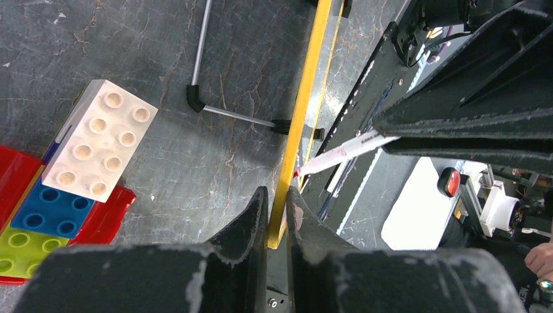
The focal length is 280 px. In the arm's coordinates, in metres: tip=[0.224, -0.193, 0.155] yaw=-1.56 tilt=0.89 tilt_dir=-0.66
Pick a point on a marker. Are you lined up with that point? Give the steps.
Marker: pixel (363, 143)
Spot straight below the gripper: (182, 150)
Offset right in the image ≈ 0.040 m
Offset up in the image ≈ 0.025 m
Image right, in the arm's axes = (cos(yaw), sin(yaw)) = (cos(-1.56), sin(-1.56)) = (0.011, -1.000)
Image up, in the arm's axes = (-sin(yaw), cos(yaw)) = (1.000, 0.011)
Move = offset right × image right + offset up × image up = 0.040 × (0.011, -1.000) + 0.025 × (1.000, 0.011) = (0.025, -0.040) m
New position = tip + move = (0.224, -0.193) + (0.025, -0.040) = (0.249, -0.233) m
Length of the move = √(0.025² + (-0.040)²) = 0.047 m
Lined up (within 0.02 m)? 0.047 ≥ 0.02, so no
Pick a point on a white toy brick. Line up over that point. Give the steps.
White toy brick: pixel (106, 126)
Spot straight below the gripper: (182, 150)
Offset right in the image ≈ -0.068 m
Offset up in the image ≈ 0.035 m
Image right, in the arm's axes = (cos(yaw), sin(yaw)) = (cos(-1.56), sin(-1.56)) = (0.011, -1.000)
Image up, in the arm's axes = (-sin(yaw), cos(yaw)) = (1.000, 0.011)
Move = offset right × image right + offset up × image up = -0.068 × (0.011, -1.000) + 0.035 × (1.000, 0.011) = (0.034, 0.068) m
New position = tip + move = (0.224, -0.193) + (0.034, 0.068) = (0.258, -0.125) m
Length of the move = √(0.034² + 0.068²) = 0.076 m
Lined up to begin with (within 0.02 m)? 0.076 ≥ 0.02, so no
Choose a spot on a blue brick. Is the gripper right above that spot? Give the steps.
Blue brick: pixel (52, 213)
Spot straight below the gripper: (182, 150)
Offset right in the image ≈ -0.098 m
Offset up in the image ≈ -0.016 m
Image right, in the arm's axes = (cos(yaw), sin(yaw)) = (cos(-1.56), sin(-1.56)) = (0.011, -1.000)
Image up, in the arm's axes = (-sin(yaw), cos(yaw)) = (1.000, 0.011)
Move = offset right × image right + offset up × image up = -0.098 × (0.011, -1.000) + (-0.016) × (1.000, 0.011) = (-0.017, 0.098) m
New position = tip + move = (0.224, -0.193) + (-0.017, 0.098) = (0.207, -0.095) m
Length of the move = √((-0.017)² + 0.098²) = 0.099 m
Lined up (within 0.02 m)? 0.099 ≥ 0.02, so no
